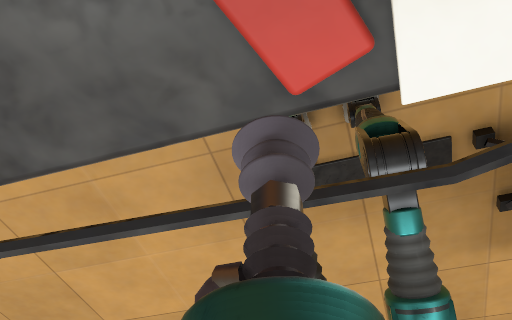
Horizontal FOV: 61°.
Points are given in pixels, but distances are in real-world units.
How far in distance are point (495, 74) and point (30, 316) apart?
213.2 centimetres

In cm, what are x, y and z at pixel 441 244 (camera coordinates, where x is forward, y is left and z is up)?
(156.2, -66.2, -30.2)

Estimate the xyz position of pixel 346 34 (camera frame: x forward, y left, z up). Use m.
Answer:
(0.247, -0.051, 0.071)

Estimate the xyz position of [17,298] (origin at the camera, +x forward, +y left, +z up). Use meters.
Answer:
(1.823, 0.993, -0.577)

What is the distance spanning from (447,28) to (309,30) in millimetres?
81

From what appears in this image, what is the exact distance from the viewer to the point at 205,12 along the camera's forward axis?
0.25 m

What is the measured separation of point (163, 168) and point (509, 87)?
0.98 m

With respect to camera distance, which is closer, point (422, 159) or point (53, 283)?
point (422, 159)

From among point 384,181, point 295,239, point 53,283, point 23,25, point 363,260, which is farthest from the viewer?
point 53,283

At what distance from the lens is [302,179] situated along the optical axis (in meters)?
0.11

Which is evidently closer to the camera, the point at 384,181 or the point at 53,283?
the point at 384,181

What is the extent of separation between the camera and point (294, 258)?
90 mm

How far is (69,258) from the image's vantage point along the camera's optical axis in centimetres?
163.7

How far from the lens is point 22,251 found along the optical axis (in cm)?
38.1

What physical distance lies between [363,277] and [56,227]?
3.762 ft

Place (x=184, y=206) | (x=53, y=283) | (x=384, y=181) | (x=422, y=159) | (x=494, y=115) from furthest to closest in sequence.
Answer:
(x=53, y=283) > (x=184, y=206) > (x=494, y=115) > (x=422, y=159) > (x=384, y=181)

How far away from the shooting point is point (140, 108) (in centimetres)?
29.5

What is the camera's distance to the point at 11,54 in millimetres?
270

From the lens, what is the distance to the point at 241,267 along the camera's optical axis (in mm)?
99

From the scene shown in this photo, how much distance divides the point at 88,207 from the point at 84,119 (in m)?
1.24

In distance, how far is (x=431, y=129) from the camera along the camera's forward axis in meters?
1.23

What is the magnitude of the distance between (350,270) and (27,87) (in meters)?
1.55

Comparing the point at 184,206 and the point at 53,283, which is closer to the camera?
the point at 184,206
